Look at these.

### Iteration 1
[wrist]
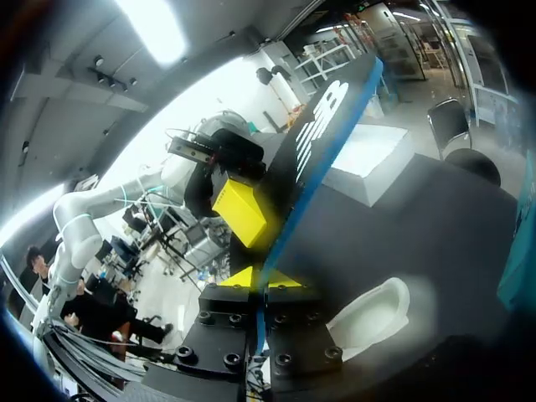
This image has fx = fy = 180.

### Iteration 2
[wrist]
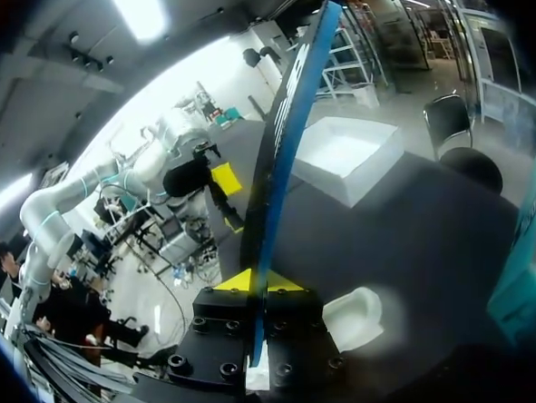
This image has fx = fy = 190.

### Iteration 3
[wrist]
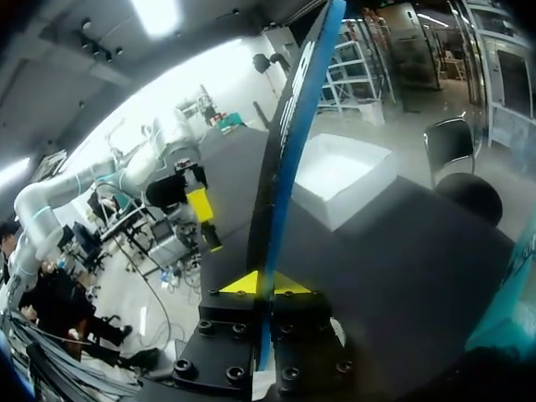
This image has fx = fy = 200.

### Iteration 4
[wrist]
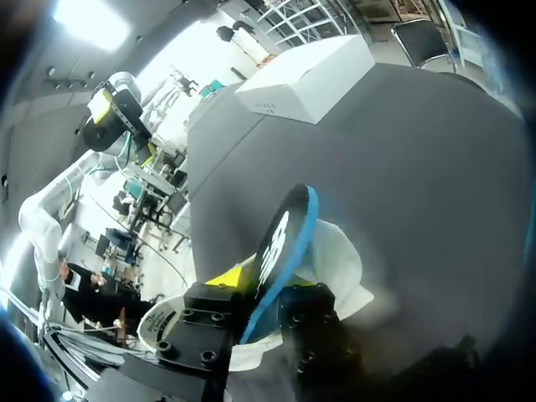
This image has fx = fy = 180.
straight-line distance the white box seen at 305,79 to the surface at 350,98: 107 millimeters
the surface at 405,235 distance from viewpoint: 141 millimeters
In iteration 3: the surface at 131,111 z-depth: 3510 millimeters
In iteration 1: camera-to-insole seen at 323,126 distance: 70 millimeters
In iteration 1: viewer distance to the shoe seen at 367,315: 197 millimeters
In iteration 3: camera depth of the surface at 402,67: 3033 millimeters
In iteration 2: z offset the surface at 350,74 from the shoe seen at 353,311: 2907 millimeters
